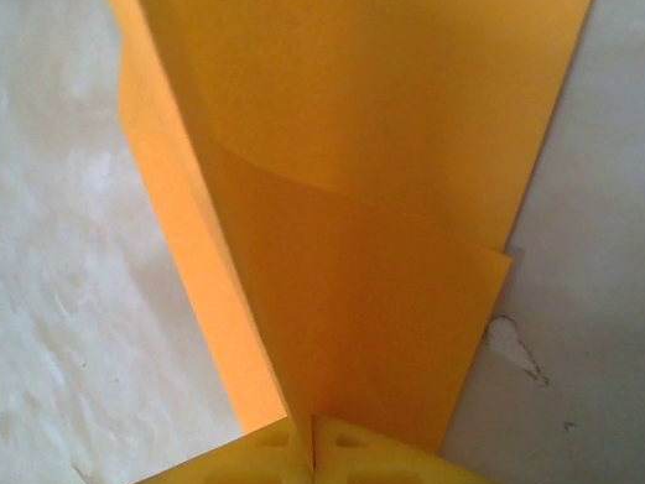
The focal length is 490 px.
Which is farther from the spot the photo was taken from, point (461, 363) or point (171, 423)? Looking at point (461, 363) and point (171, 423), the one further back is point (171, 423).
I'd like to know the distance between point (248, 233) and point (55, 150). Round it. Measured in 3D, the distance from point (248, 233) to point (55, 150) is 0.08 metres.
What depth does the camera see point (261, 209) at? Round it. The depth of point (261, 209) is 0.10 metres.
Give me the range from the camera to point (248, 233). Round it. In this image, the depth of point (248, 233) is roughly 0.10 metres.
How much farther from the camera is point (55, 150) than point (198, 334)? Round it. Taking point (198, 334) as the reference, point (55, 150) is farther away by 0.03 metres.
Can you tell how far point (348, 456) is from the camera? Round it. Looking through the camera, point (348, 456) is about 0.07 metres away.
